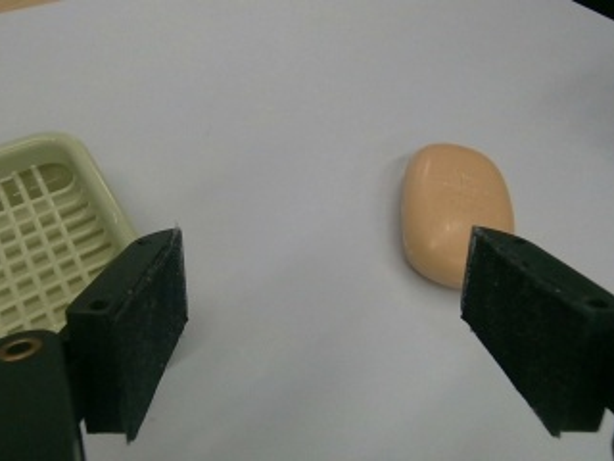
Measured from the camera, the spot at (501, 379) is 0.186 metres away.
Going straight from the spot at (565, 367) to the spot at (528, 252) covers 0.024 metres.
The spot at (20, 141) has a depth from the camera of 0.187 metres.
